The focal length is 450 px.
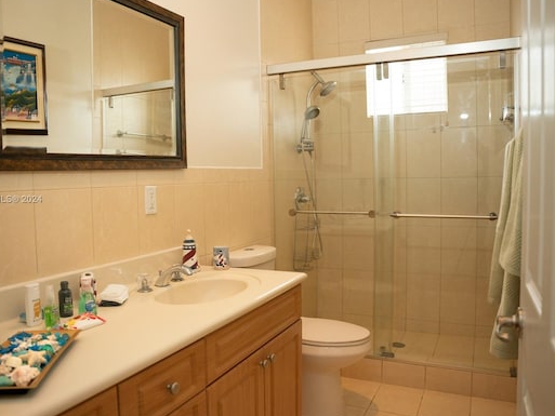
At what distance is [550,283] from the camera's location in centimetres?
77

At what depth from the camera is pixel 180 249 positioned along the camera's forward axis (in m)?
2.05

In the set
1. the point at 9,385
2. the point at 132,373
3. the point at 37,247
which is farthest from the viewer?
the point at 37,247

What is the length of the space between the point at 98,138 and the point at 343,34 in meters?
2.68

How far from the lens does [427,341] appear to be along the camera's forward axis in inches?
121

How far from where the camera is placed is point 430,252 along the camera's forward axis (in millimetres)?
3124

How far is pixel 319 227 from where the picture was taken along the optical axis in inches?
124

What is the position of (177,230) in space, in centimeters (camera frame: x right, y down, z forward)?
(-46, 10, 206)

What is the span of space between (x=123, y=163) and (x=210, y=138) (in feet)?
2.22

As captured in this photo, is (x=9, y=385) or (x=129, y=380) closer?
(x=9, y=385)

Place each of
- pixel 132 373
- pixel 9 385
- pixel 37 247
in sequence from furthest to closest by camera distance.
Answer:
pixel 37 247 → pixel 132 373 → pixel 9 385

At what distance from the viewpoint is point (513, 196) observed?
1.97 m

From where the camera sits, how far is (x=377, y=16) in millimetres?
3638

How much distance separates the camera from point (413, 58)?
8.86ft

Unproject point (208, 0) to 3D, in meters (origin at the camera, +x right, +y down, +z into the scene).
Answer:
(-0.36, -1.08, 2.31)

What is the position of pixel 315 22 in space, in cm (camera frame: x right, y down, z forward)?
(31, -156, 379)

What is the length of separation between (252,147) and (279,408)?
1.52 metres

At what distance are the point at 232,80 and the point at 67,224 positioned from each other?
1.37m

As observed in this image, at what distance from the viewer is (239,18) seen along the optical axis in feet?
8.50

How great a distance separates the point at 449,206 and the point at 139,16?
2195 mm

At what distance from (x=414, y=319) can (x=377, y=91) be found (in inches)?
60.4

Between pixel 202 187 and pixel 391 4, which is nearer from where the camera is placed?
pixel 202 187

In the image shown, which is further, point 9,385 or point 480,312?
point 480,312
